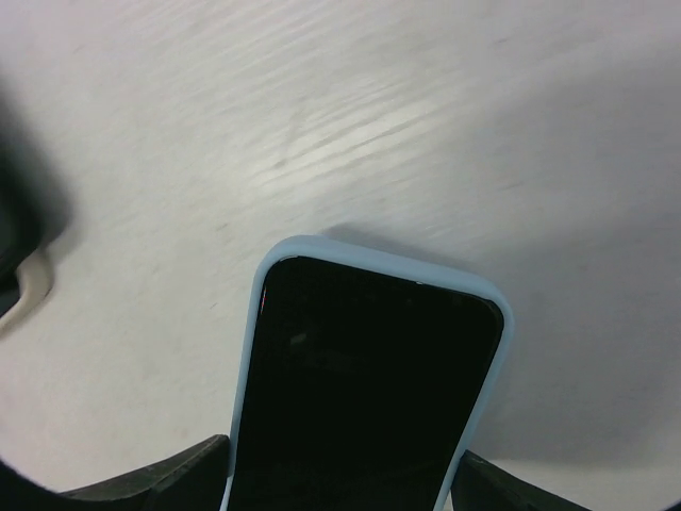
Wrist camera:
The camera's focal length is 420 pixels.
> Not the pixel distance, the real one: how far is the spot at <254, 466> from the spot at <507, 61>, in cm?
Approximately 13.0 centimetres.
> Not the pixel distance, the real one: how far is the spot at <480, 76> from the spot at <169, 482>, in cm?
Approximately 12.2 centimetres.
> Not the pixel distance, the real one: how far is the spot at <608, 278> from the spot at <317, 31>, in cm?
Approximately 10.8 centimetres.
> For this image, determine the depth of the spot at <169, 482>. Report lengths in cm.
Approximately 8.9 centimetres.
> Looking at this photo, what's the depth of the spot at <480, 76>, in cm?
Approximately 10.8 centimetres.
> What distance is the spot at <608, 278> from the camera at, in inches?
Approximately 4.7 inches.
